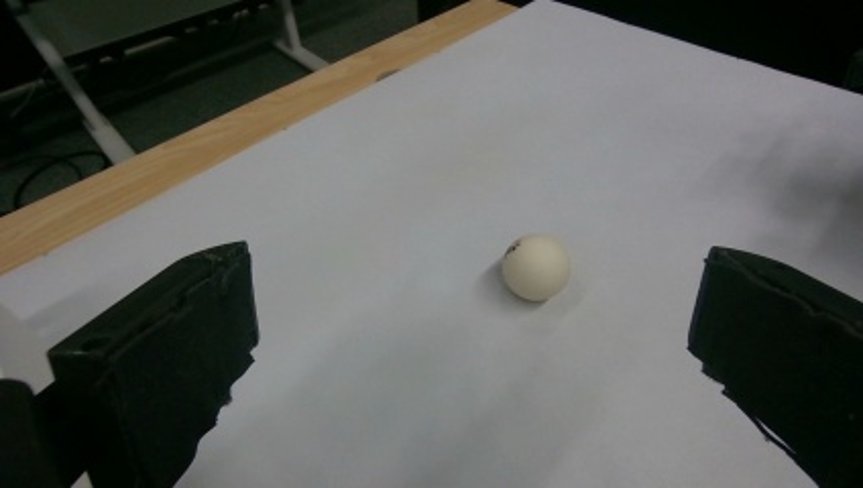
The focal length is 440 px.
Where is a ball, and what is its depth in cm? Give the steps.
Position in the image: (534, 267)
Edge pixels: (499, 268), (568, 268)
Apparent size = 568 − 499 = 69 px
True size ≈ 4.0 cm
Depth = focal length × true size ÷ apparent size = 440 × 4.0 ÷ 69 = 25.5 cm
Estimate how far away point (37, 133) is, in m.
1.437
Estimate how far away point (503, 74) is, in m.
0.454
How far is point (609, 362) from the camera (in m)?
0.247
